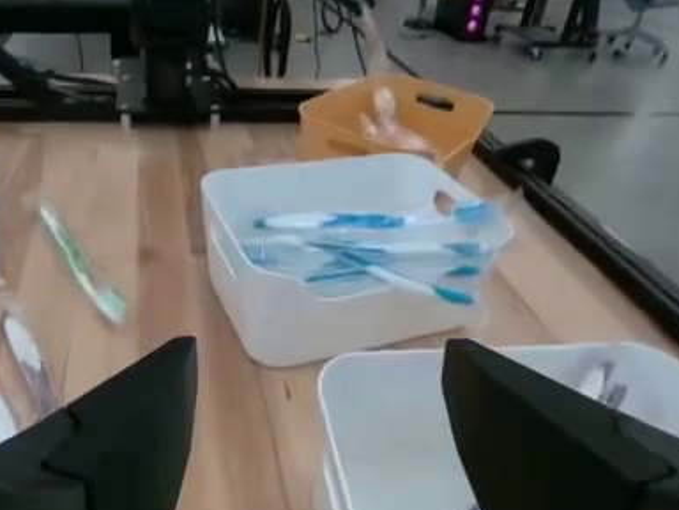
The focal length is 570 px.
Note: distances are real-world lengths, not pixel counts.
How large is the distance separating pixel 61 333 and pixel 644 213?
2824mm

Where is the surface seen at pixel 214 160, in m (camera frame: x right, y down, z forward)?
(-0.137, -0.104, 0.622)

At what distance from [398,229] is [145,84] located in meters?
0.431

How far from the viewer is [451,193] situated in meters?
0.476

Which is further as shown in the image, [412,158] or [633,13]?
[633,13]

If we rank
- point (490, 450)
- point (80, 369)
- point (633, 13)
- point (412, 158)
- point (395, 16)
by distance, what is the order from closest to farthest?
point (490, 450) < point (80, 369) < point (412, 158) < point (395, 16) < point (633, 13)

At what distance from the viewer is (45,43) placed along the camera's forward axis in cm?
92.4

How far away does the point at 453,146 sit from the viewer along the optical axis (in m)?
0.670

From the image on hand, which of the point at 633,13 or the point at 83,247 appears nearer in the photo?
the point at 83,247

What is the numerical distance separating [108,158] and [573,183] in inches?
105.79

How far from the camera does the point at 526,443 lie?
81mm

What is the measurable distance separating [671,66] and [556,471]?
5.704m

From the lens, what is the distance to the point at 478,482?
3.72 inches

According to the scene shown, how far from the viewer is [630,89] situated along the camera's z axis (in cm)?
430.6

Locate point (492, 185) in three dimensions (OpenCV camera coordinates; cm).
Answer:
(16.8, -7.8, 66.6)

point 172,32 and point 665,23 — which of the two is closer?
point 172,32

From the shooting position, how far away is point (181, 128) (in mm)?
682

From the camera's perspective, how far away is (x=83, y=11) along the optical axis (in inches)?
35.51

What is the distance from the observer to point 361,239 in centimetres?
41.1

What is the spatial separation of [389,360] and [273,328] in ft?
0.323

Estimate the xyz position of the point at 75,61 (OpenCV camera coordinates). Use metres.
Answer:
(-0.462, -0.340, 0.960)

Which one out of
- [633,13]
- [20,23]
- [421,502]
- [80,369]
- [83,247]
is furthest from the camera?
[633,13]

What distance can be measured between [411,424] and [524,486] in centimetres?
23.4
